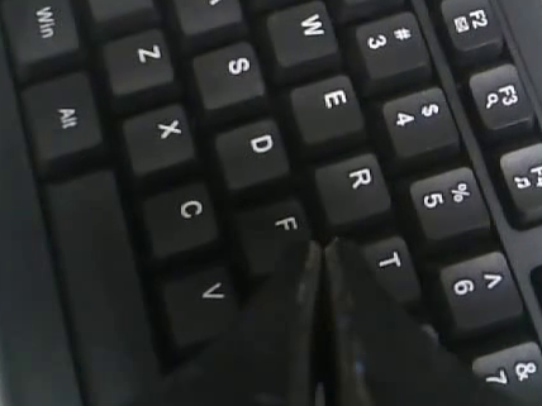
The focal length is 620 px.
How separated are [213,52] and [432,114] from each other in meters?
0.051

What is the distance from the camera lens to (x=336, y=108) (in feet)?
0.445

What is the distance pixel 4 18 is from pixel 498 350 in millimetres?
132

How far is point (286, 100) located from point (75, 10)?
5.4 centimetres

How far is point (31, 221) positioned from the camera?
0.143 metres

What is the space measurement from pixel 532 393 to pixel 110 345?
0.085 metres

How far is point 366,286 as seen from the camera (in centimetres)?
9.6

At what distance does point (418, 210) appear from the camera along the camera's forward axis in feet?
0.430

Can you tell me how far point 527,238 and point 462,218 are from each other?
0.015 metres

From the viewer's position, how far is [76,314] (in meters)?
0.138

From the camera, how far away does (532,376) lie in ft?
0.410

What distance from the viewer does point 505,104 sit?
0.432 ft

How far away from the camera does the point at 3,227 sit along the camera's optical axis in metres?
0.145

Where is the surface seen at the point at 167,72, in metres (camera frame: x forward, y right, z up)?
(0.141, -0.023, 0.029)

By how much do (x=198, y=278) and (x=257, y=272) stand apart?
0.013m

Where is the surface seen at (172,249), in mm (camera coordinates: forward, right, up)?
(136, -21, -10)

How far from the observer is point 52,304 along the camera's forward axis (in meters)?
0.140

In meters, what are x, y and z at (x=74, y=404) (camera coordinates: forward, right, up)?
(0.137, -0.040, -0.041)
